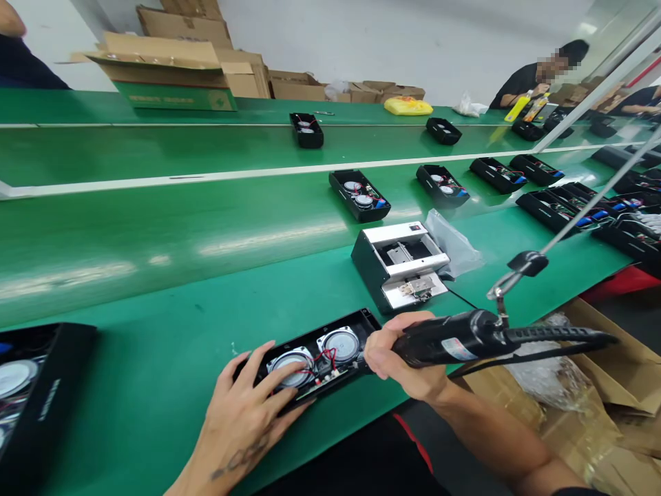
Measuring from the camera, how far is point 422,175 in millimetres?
700

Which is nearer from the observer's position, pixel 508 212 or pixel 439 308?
pixel 439 308

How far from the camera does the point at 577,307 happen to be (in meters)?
0.845

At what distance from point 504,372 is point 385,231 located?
3.035 feet

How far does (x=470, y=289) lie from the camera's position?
1.533 feet

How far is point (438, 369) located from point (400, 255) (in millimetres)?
234

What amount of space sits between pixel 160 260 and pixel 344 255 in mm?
402

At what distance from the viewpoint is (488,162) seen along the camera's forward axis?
776 mm

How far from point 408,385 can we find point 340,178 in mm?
632

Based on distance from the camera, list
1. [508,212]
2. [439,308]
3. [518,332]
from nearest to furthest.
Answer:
[518,332] < [439,308] < [508,212]

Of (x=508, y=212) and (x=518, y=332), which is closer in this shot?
(x=518, y=332)

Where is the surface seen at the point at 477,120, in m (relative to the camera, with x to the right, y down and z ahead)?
(0.990, -1.148, 1.304)

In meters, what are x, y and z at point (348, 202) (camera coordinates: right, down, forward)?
(0.051, -0.161, 0.584)

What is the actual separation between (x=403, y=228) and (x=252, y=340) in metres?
0.371

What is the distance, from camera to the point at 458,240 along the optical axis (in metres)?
0.331

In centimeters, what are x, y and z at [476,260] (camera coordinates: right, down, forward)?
(24.4, 2.7, 32.5)

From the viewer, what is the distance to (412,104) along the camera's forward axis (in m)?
1.126

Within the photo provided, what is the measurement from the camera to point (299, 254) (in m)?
0.530

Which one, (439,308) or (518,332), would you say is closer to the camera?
(518,332)

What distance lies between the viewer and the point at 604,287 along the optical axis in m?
0.951

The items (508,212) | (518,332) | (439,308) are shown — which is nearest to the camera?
(518,332)

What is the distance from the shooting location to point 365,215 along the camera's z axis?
0.566 meters

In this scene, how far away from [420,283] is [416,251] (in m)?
0.110
